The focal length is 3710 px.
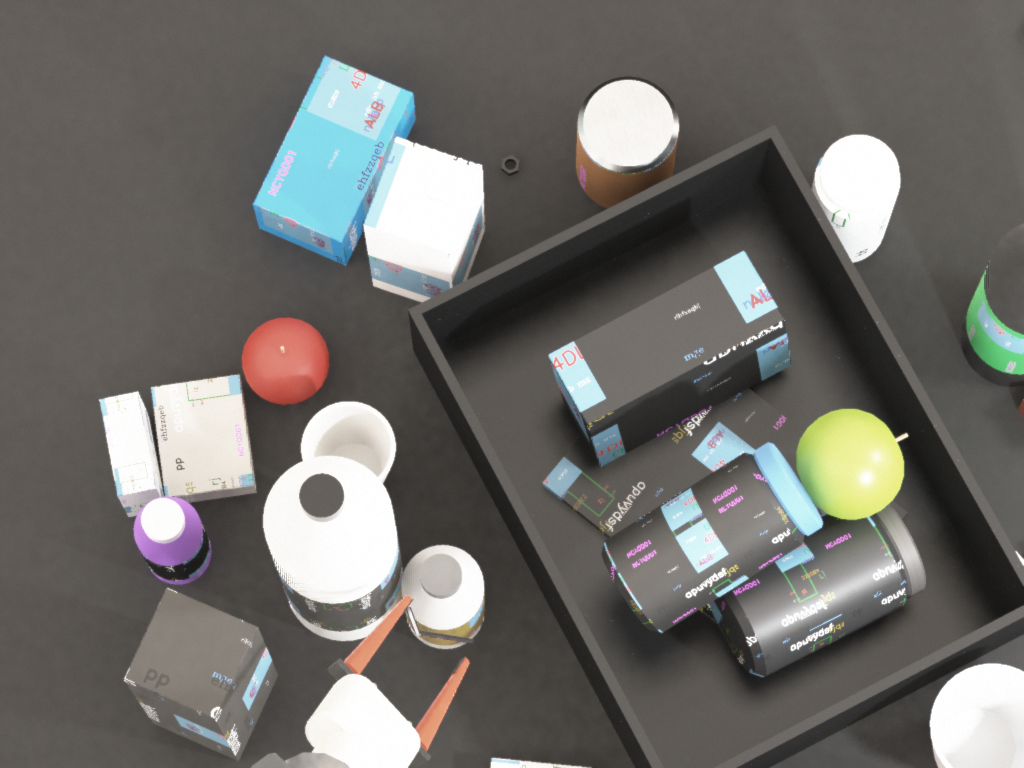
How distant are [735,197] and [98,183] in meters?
0.48

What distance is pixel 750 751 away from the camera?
2.59 m

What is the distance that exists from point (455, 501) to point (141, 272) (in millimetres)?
296

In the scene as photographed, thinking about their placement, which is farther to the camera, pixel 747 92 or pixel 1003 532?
pixel 747 92

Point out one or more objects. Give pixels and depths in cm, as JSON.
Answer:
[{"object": "cup", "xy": [351, 437], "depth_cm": 274.9}, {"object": "box", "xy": [424, 221], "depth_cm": 262.9}]

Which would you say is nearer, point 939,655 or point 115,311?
point 939,655

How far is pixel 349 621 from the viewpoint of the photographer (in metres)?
2.65

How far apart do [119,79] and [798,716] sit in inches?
27.86

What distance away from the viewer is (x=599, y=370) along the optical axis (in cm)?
266.7

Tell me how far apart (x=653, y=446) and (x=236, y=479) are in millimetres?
309

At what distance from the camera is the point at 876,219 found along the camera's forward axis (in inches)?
105.73

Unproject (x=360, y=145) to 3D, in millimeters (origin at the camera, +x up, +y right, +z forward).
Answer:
(177, -112, 2750)

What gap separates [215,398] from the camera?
274.4 cm

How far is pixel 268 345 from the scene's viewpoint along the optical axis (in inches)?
107.17

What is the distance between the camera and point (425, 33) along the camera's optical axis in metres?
2.84

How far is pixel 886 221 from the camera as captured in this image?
8.941ft

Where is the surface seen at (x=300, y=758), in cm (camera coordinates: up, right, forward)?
(-23.4, -13.2, 232.0)
